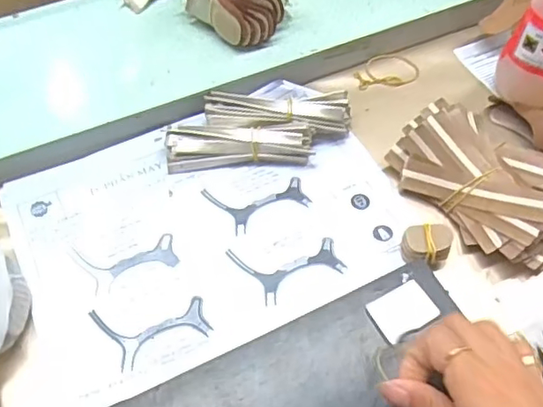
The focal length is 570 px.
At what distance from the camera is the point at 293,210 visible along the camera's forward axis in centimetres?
47.3

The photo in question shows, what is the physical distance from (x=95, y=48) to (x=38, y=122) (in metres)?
0.100

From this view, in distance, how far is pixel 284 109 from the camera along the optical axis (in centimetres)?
49.9

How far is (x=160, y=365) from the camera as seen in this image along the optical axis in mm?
404

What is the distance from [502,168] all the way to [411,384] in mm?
215

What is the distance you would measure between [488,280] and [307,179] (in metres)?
0.164

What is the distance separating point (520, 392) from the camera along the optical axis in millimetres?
287

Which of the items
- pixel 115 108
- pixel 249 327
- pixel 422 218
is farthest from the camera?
pixel 115 108

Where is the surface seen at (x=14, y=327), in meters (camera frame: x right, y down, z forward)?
(-0.184, 0.089, 0.406)

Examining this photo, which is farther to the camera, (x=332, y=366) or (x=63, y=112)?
(x=63, y=112)

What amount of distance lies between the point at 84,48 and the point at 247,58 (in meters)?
0.166

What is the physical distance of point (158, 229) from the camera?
467mm

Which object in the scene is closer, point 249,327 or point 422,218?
point 249,327

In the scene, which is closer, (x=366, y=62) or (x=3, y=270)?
(x=3, y=270)

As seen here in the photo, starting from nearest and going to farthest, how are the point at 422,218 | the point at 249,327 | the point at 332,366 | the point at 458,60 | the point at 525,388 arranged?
1. the point at 525,388
2. the point at 332,366
3. the point at 249,327
4. the point at 422,218
5. the point at 458,60

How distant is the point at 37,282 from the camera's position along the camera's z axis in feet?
1.453

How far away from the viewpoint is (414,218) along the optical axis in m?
0.465

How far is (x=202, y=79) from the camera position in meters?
0.529

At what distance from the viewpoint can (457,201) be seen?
1.497ft

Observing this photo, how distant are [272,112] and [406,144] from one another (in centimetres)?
11.7

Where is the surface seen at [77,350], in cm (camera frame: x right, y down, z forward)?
(-14.0, 10.6, 41.1)

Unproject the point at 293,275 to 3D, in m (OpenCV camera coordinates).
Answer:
(0.017, 0.055, 0.440)

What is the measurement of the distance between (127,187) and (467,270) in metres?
0.287
